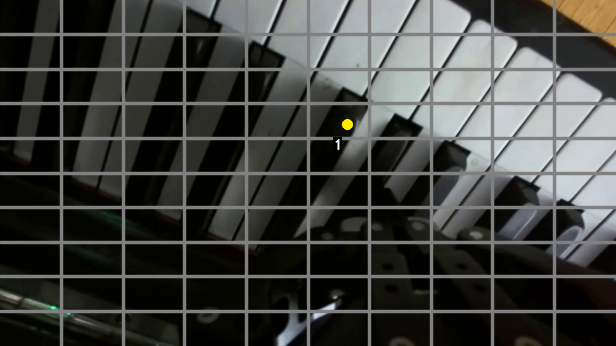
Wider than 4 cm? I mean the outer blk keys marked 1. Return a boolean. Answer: False
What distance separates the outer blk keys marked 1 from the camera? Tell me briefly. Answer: The outer blk keys marked 1 sits about 15 cm away.
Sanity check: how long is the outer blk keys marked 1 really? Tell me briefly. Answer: I make the outer blk keys marked 1 about 8 cm.
